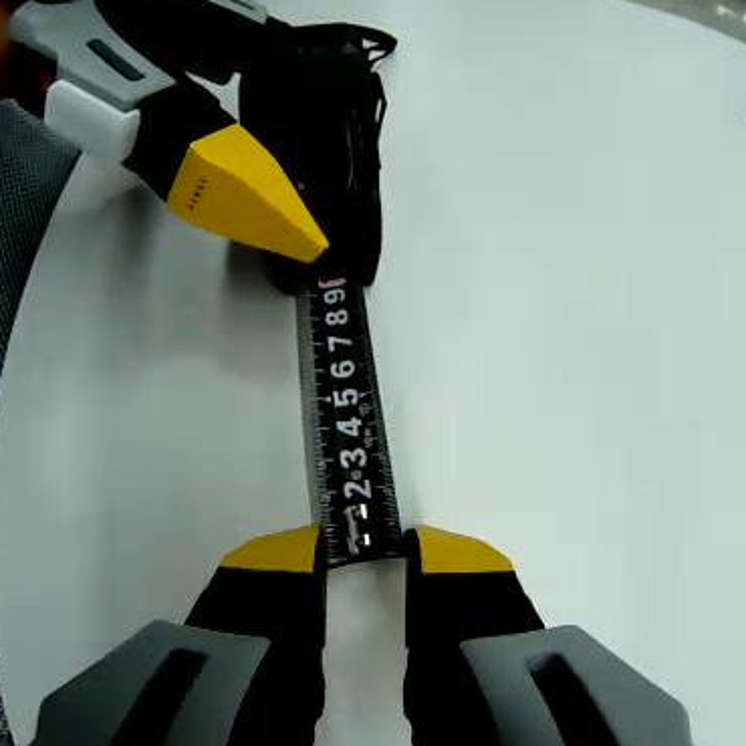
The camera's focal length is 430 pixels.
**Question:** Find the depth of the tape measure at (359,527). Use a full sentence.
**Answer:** Measured from the camera, the tape measure at (359,527) is 106 mm away.

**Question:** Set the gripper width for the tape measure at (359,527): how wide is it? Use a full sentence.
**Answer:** The true width of the tape measure at (359,527) is 22 mm.

